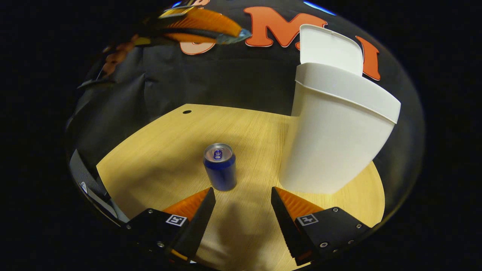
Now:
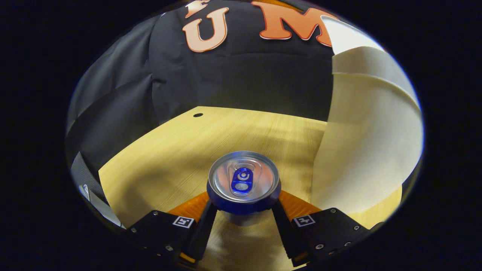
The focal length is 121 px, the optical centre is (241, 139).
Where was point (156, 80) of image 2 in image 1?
[149, 79]
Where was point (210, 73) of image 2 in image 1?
[199, 74]
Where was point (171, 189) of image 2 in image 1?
[168, 173]
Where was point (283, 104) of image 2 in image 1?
[262, 103]
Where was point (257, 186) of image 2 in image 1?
[230, 154]
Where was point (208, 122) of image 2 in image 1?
[196, 119]
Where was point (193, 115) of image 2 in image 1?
[183, 112]
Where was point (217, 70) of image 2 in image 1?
[205, 72]
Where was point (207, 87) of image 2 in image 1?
[195, 87]
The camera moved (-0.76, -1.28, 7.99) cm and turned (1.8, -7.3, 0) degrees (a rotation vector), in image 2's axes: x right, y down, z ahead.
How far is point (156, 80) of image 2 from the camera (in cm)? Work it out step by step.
Match in image 1: (149, 79)
Lens distortion: too large to triangulate
Depth ≈ 49.9 cm
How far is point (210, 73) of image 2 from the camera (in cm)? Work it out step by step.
Match in image 1: (199, 74)
Lens distortion: too large to triangulate
Depth ≈ 50.5 cm
